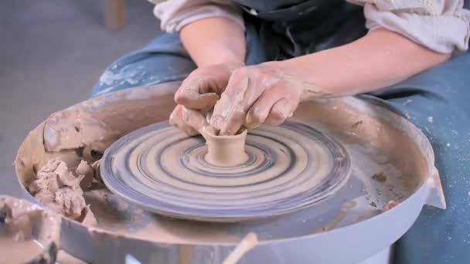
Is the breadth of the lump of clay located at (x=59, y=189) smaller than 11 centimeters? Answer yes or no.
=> Yes.
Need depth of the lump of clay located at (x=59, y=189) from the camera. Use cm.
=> Roughly 112.8 centimeters.
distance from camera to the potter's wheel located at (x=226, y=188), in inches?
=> Roughly 44.1 inches.
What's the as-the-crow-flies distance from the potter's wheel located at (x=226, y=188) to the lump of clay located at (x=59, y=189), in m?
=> Roughly 0.205 meters.
